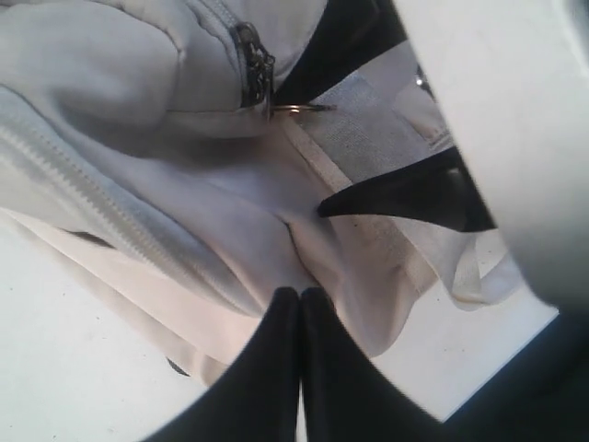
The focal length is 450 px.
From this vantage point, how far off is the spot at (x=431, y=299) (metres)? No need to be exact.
Roughly 0.27 m.

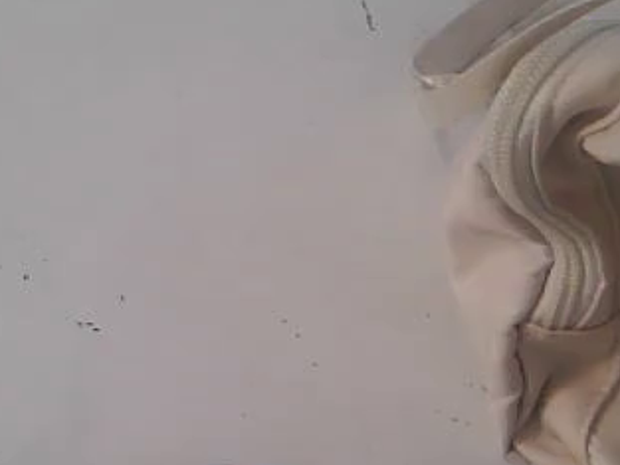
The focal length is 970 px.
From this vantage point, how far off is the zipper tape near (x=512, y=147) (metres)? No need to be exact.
Roughly 0.23 m.

